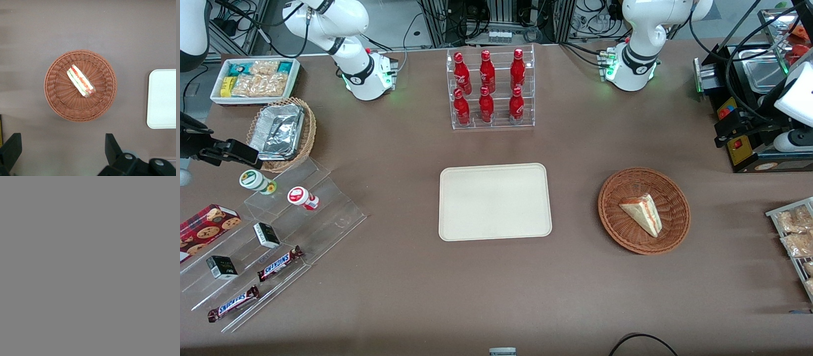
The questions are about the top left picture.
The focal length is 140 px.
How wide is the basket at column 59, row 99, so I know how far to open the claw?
about 292 mm

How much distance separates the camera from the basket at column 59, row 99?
about 622 mm

